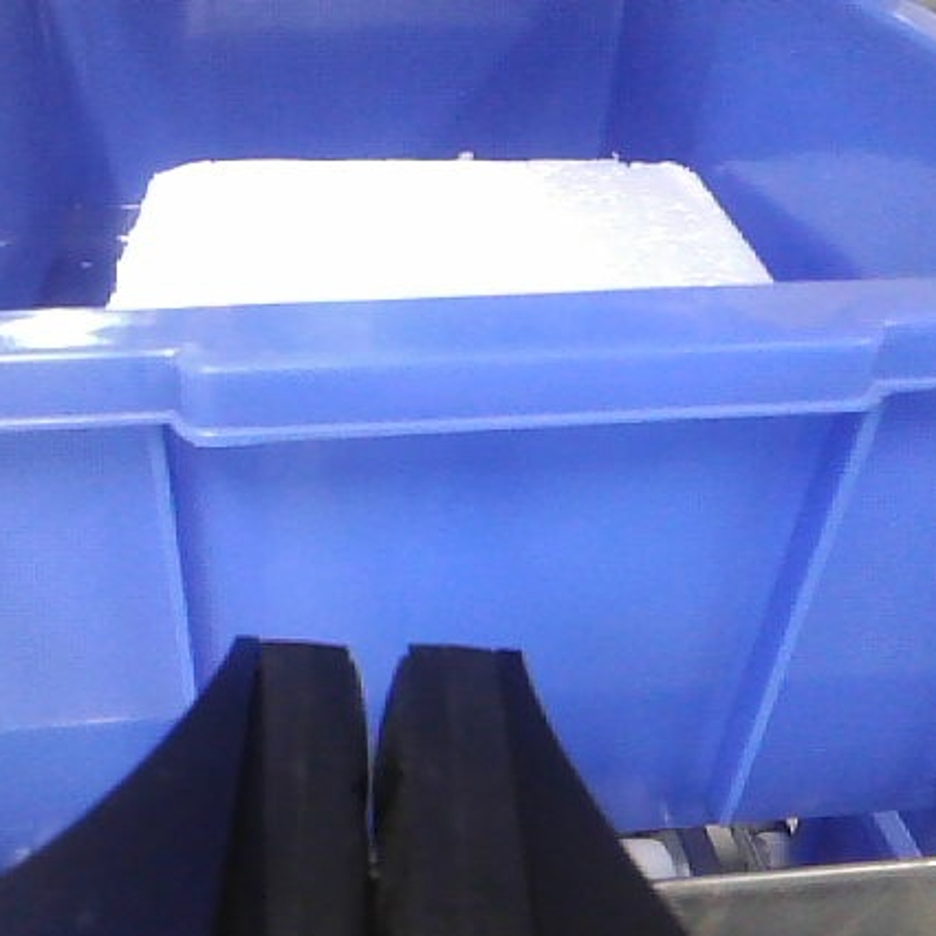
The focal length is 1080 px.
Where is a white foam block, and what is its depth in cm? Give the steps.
Location: (434, 232)
Edges: (126, 237), (727, 217)
Span in pixels = √((727 - 126)² + (237 - 217)²) = 601 px
Actual span ≈ 25.4 cm
Depth = focal length × actual span / span in pixels = 1080 × 25.4 / 601 = 45.6 cm
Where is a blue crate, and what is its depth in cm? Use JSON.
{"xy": [390, 531], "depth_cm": 22.7}
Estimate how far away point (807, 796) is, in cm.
29.9
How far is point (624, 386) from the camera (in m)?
0.19
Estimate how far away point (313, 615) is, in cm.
24.0
